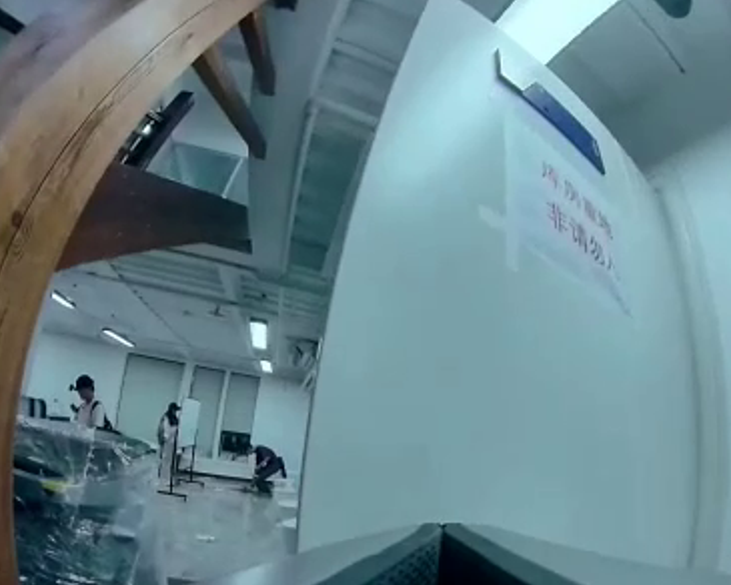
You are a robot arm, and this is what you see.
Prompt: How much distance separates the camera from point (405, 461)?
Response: By my estimate, point (405, 461) is 0.174m from the camera.

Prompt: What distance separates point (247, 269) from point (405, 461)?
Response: In the real scene, point (247, 269) and point (405, 461) are separated by 2.591m, point to point.

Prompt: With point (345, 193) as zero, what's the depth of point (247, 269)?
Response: The offset in depth of point (247, 269) relative to point (345, 193) is 0.570m.

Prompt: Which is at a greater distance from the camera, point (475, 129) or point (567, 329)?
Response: Of point (475, 129) and point (567, 329), the more remote from the camera is point (475, 129).

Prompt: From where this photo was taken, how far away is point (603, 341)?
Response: Relative to the camera, point (603, 341) sits at a depth of 0.306m.

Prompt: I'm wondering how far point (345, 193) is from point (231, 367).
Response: As the crow flies, point (231, 367) to point (345, 193) is 3.484m.

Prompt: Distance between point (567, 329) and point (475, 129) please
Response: Measured point to point, point (567, 329) and point (475, 129) are 0.253m apart.

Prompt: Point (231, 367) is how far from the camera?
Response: The distance from the camera to point (231, 367) comes out to 4.403m.

